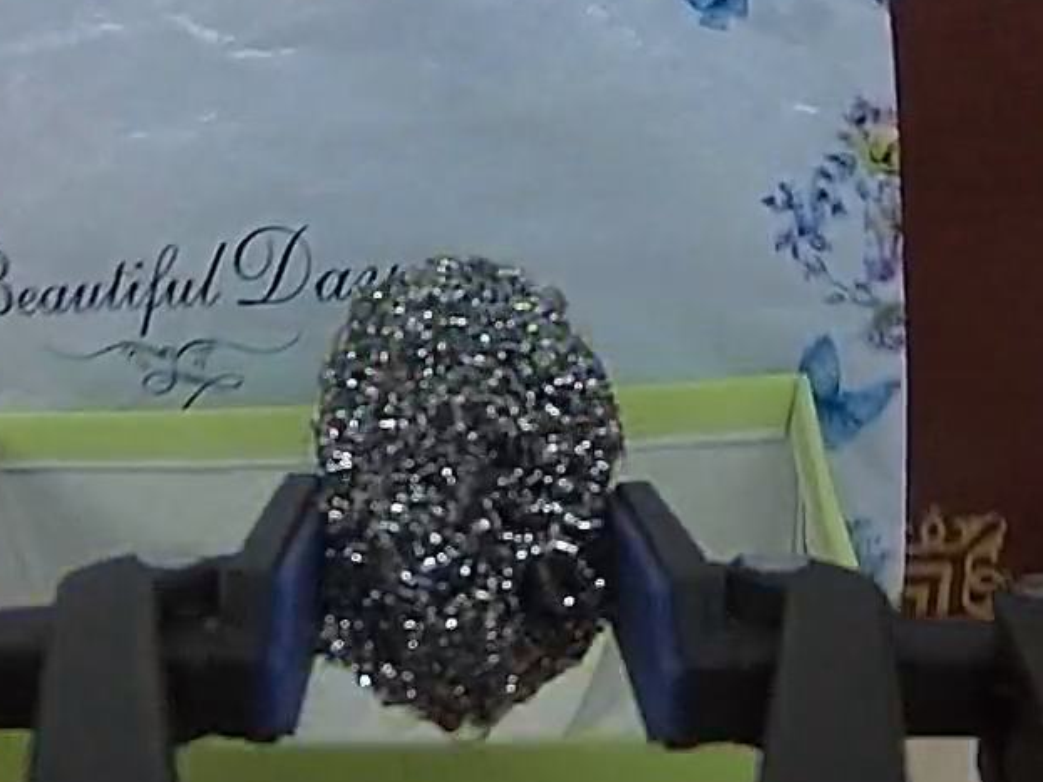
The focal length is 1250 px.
The true width of the steel wool near (x=469, y=461) is 1.2 in.
The camera is separated from the steel wool near (x=469, y=461) by 5.3 in.
